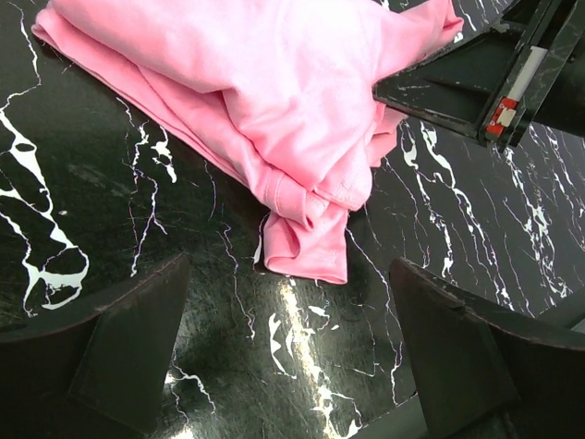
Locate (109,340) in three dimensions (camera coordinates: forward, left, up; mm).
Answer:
(87, 44, -29)

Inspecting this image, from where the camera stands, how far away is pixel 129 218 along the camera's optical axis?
192 millimetres

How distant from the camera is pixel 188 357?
186 millimetres

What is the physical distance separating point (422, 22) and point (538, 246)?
285 millimetres

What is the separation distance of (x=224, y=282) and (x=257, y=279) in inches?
0.83

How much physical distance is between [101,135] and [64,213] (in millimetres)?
48

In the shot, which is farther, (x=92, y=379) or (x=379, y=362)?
(x=379, y=362)

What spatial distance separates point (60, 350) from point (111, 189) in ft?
0.460

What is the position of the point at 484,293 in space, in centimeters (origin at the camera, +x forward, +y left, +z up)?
(32.4, -17.5, -6.7)

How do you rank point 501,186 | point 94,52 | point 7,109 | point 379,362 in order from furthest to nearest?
point 501,186, point 379,362, point 94,52, point 7,109

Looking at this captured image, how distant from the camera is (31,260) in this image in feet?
0.542

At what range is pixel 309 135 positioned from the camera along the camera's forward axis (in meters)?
0.217

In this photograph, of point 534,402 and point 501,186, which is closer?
point 534,402

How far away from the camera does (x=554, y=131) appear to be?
20.53 inches

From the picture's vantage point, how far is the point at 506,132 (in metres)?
0.202

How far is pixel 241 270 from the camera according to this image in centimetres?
21.5

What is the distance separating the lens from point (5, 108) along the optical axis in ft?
0.587

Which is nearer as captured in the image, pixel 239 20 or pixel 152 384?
pixel 152 384

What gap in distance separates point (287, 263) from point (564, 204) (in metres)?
0.432

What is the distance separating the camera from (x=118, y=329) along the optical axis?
0.090 meters

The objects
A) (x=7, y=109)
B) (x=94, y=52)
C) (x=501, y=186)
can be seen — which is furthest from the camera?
(x=501, y=186)

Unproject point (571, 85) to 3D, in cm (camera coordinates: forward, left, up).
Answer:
(19.2, -15.1, 7.2)

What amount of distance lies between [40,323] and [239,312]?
0.138 metres
